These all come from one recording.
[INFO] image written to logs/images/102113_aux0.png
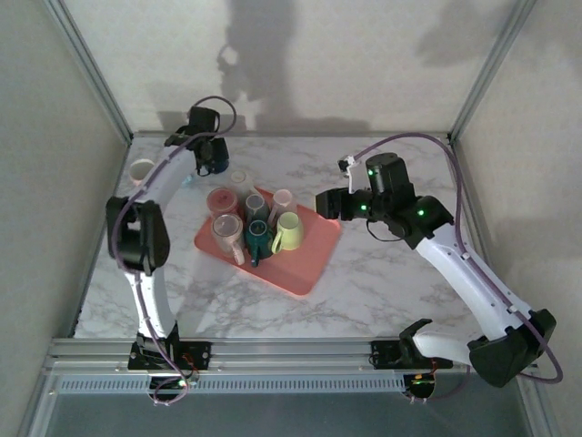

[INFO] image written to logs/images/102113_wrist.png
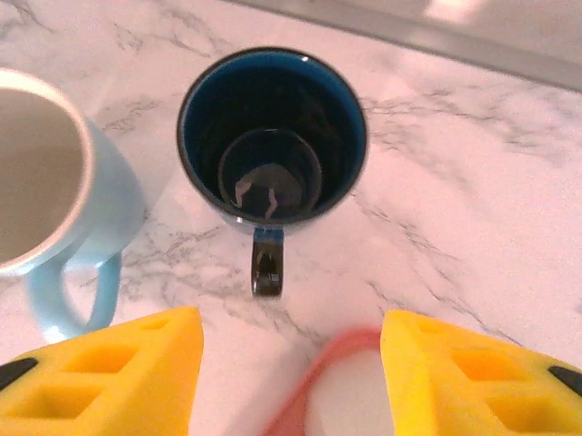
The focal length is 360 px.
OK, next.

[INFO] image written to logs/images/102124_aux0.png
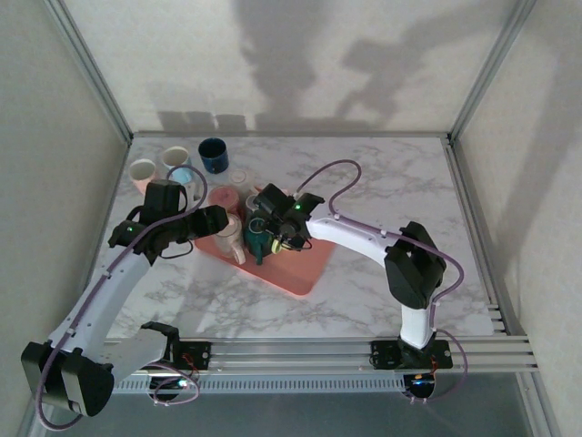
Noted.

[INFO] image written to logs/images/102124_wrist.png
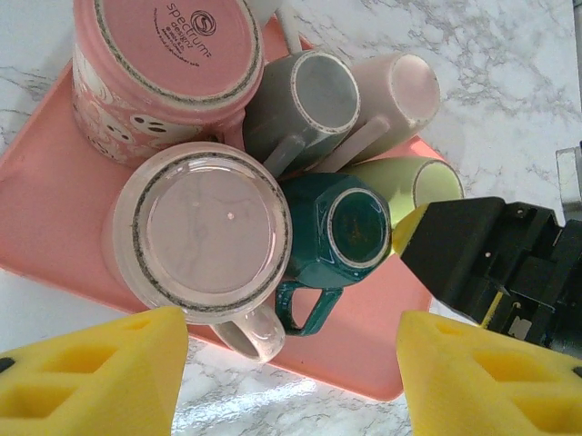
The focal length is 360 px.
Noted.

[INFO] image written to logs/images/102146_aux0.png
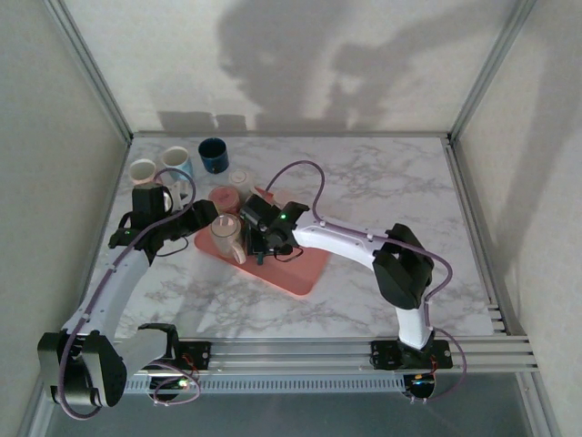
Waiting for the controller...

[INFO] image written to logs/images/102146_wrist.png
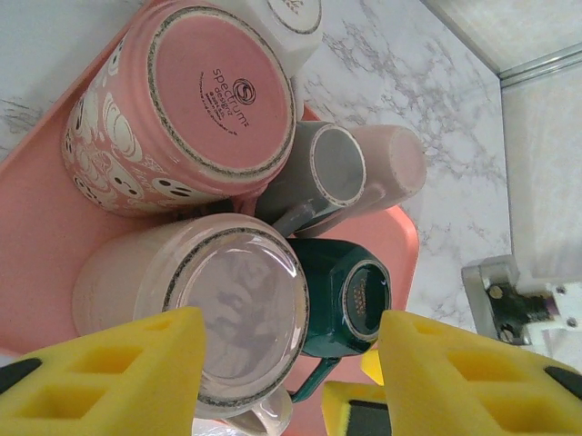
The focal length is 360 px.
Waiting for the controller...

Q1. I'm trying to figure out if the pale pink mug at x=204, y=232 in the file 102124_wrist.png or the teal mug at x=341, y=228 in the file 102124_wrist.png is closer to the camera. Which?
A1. the pale pink mug

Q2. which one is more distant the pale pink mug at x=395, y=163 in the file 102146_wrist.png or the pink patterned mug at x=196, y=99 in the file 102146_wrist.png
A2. the pale pink mug

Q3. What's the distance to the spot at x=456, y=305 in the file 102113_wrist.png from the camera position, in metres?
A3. 0.245 m

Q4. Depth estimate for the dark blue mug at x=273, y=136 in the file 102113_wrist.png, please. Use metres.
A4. 0.244 m

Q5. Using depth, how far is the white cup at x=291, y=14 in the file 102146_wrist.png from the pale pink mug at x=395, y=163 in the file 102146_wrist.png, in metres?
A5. 0.126 m

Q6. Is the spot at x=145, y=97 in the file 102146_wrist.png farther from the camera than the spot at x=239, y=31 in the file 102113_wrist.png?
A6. no

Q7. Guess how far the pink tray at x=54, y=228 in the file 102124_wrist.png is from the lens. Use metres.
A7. 0.225 m

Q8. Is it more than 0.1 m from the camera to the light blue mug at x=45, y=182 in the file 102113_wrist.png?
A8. yes

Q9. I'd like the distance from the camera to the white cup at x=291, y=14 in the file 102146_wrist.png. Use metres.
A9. 0.190 m

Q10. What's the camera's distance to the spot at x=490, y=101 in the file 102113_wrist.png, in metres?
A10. 0.274 m

